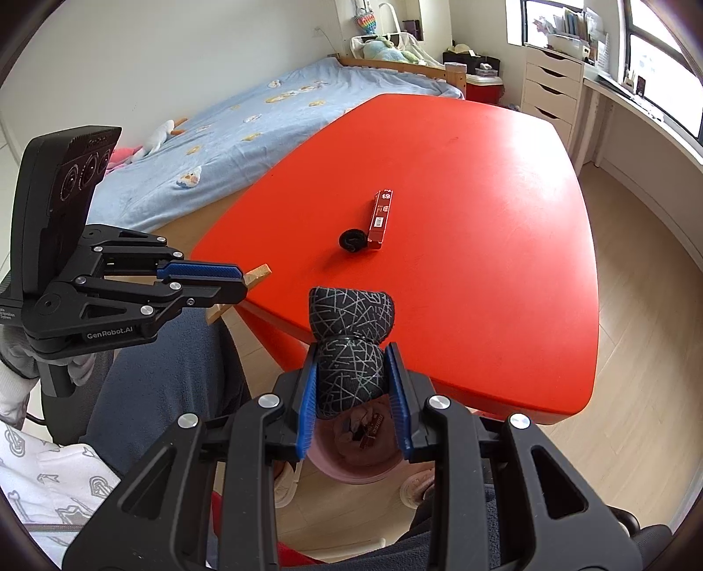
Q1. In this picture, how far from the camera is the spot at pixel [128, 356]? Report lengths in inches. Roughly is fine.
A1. Roughly 8 in

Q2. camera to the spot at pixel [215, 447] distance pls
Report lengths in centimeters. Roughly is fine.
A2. Roughly 6 cm

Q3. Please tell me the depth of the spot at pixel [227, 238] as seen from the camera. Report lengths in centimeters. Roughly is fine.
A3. Roughly 35 cm

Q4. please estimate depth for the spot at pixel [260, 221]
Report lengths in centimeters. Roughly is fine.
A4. Roughly 36 cm

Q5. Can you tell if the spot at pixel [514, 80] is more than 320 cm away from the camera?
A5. No

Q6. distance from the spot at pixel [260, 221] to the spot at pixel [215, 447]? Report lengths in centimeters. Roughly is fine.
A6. Roughly 34 cm

